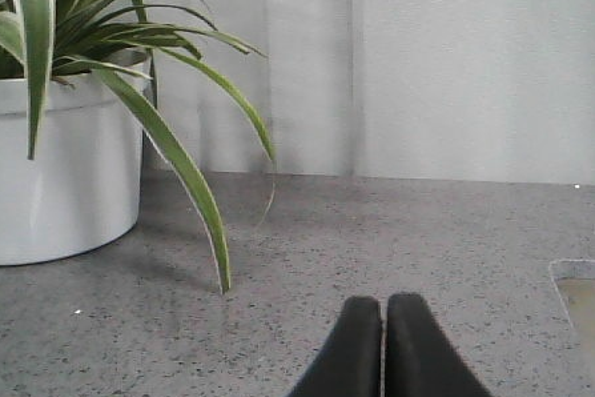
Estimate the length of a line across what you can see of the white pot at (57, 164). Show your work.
Physical size ≈ 12.5 cm
Edges: (57, 83), (57, 259)
Apparent size = 259 - 83 = 176 px
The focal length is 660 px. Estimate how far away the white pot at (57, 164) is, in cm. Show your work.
Distance from the camera = focal length × physical size / apparent size = 660 × 12.5 / 176 = 46.9 cm
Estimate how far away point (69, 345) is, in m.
0.370
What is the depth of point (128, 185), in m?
0.519
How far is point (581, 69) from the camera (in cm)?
62.1
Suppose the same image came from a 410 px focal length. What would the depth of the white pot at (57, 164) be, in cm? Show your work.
Distance from the camera = focal length × physical size / apparent size = 410 × 12.5 / 176 = 29.1 cm
